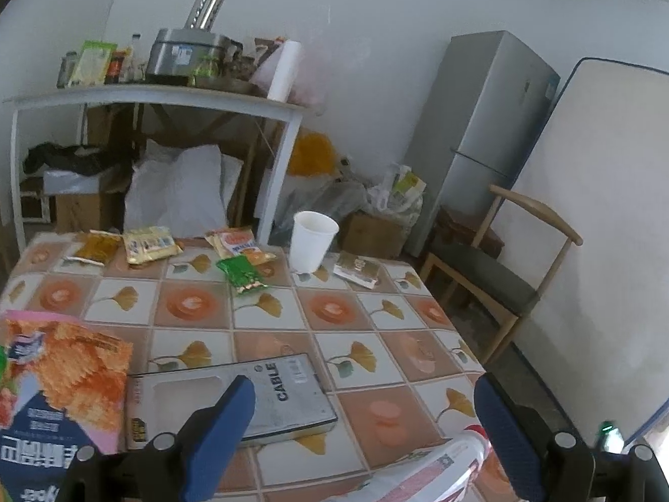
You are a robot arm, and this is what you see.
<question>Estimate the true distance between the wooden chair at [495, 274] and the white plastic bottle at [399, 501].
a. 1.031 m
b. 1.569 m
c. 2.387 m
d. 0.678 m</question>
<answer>a. 1.031 m</answer>
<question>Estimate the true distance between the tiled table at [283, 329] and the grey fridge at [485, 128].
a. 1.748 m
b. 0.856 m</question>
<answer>a. 1.748 m</answer>
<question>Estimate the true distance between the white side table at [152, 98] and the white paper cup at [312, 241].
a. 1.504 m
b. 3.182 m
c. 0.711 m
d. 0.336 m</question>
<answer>c. 0.711 m</answer>
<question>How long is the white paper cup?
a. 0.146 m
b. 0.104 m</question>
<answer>b. 0.104 m</answer>
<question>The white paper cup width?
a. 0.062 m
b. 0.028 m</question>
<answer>a. 0.062 m</answer>
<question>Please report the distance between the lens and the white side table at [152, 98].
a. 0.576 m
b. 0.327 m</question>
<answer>a. 0.576 m</answer>
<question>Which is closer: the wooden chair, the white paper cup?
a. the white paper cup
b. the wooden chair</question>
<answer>a. the white paper cup</answer>
